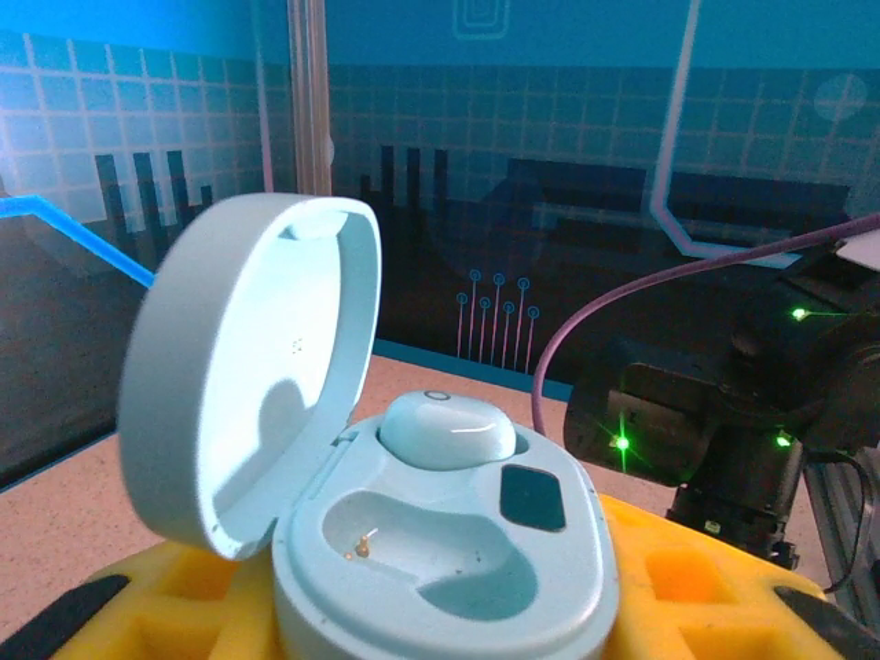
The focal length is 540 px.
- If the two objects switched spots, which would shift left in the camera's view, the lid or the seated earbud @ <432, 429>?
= the seated earbud
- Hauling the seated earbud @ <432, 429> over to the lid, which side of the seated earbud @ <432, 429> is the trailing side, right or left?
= right
